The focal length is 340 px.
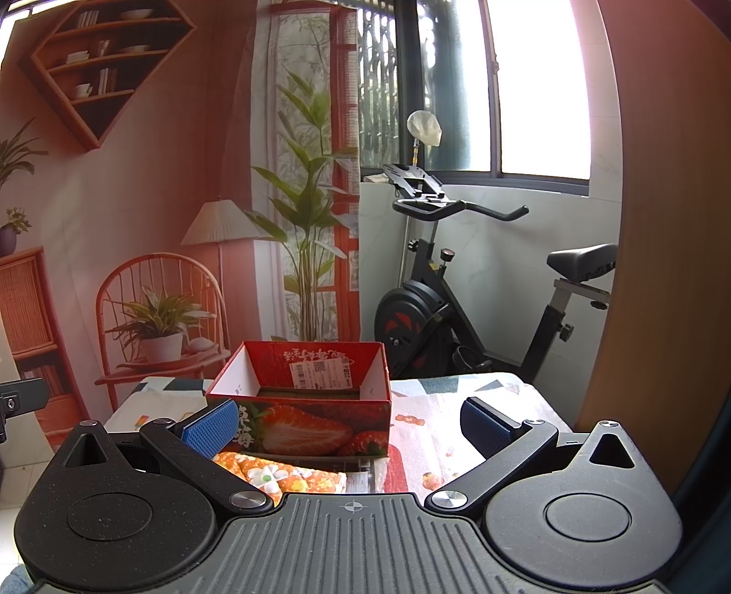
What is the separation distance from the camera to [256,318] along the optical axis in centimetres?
108.7

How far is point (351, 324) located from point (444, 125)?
3.947 feet

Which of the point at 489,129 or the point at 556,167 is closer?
the point at 556,167

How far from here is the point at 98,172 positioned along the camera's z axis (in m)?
0.68

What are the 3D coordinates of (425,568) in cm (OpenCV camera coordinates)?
(1.1, 3.7, 4.0)

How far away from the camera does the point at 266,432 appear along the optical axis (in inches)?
21.37

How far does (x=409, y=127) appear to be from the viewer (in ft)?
5.03

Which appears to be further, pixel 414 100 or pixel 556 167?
pixel 414 100

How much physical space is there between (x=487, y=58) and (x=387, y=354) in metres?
1.55

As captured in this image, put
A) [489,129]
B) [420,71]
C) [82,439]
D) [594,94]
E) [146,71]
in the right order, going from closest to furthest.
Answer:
[82,439] < [146,71] < [594,94] < [489,129] < [420,71]

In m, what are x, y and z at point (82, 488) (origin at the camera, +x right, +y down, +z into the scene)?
(-0.056, 0.036, 0.048)

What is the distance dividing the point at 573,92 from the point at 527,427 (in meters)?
1.53

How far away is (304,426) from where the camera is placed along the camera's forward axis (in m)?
0.53

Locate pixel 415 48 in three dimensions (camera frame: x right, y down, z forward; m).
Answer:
(0.378, -1.559, 1.484)

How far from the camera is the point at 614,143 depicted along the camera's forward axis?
77.3 cm

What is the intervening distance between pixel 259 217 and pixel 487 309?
1.02 meters

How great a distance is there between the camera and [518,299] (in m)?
1.26

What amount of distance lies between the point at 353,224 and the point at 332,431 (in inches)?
32.30

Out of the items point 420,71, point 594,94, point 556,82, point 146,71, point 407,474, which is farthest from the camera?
point 420,71

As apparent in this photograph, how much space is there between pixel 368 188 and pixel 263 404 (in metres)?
1.28

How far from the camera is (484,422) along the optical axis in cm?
11.0

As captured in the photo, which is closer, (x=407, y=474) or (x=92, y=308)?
(x=407, y=474)

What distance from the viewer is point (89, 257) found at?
739 millimetres
